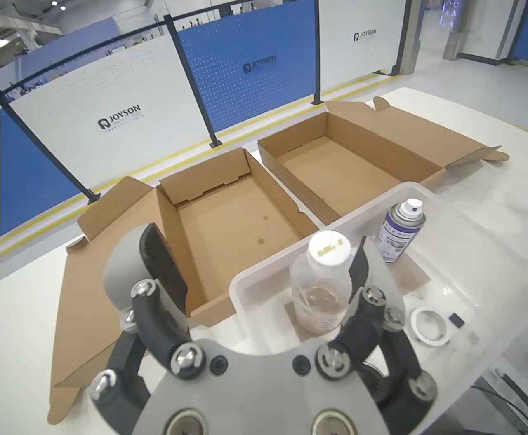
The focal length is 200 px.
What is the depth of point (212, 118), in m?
2.20
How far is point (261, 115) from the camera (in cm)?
245.1
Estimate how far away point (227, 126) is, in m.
2.35
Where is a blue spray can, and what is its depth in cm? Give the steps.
Location: (400, 230)
Endpoints: (385, 217), (413, 238)
Size in the image = √((413 − 385)² + (238 − 217)²) = 35 px
Real size ≈ 4.4 cm
Distance from the camera = focal length × real size ÷ size in the image = 200 × 4.4 ÷ 35 = 25.1 cm
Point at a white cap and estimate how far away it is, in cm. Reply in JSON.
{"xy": [329, 249], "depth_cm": 13.7}
